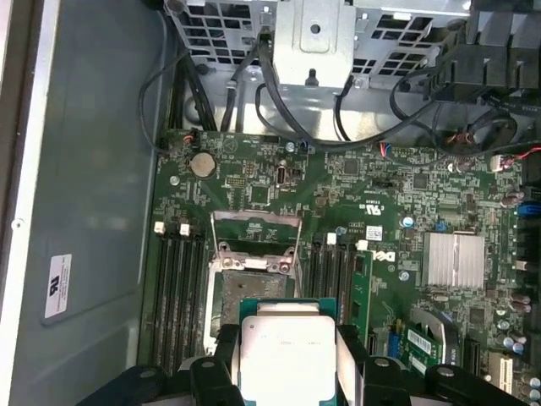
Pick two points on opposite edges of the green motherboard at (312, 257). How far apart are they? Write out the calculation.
Physical size ≈ 30.0 cm
Edge pixels: (147, 249), (513, 268)
Size in the image = √((513 - 147)² + (268 - 249)²) = 366 px
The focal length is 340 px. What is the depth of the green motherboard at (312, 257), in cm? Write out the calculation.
Distance from the camera = focal length × physical size / size in the image = 340 × 30.0 / 366 = 27.9 cm
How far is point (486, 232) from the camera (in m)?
0.27
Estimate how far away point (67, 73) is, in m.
0.16
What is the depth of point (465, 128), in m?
0.26
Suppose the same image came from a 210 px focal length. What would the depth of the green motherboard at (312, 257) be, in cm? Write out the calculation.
Distance from the camera = focal length × physical size / size in the image = 210 × 30.0 / 366 = 17.2 cm
